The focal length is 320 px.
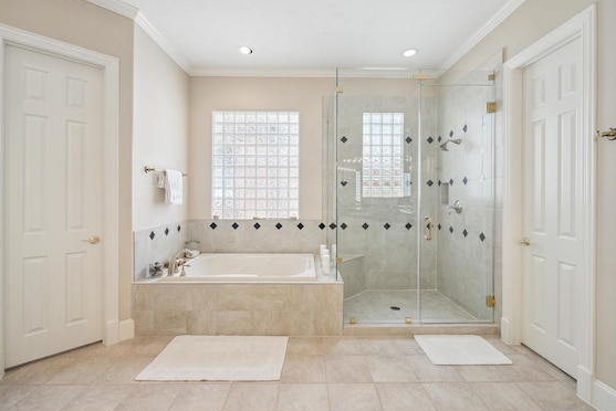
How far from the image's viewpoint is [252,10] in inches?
99.7

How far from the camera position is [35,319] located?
7.29ft

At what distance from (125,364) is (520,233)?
3040 mm

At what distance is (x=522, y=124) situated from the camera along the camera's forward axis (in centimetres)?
245

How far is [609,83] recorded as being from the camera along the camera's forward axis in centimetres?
166

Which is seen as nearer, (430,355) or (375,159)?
(430,355)

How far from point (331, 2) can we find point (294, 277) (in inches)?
86.2

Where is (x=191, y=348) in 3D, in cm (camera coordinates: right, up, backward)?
(-87, -108, -243)

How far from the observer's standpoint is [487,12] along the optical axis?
2.56 m

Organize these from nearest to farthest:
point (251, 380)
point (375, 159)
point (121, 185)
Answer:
point (251, 380) → point (121, 185) → point (375, 159)

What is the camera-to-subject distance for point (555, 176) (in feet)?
7.05

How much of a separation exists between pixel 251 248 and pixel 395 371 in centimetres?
213

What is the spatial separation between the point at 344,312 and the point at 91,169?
7.64 feet

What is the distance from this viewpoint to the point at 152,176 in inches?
115

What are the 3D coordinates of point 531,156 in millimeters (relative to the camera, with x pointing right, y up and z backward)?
(1671, 369, -2391)

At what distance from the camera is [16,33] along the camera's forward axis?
204 cm

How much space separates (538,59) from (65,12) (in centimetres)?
337

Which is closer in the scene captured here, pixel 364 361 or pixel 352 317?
pixel 364 361

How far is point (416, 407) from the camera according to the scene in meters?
1.78

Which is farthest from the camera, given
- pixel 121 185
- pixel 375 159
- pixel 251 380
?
pixel 375 159

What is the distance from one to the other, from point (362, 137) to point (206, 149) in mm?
1894

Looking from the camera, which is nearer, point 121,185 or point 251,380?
point 251,380

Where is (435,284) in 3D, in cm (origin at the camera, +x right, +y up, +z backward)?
(117, -72, -295)
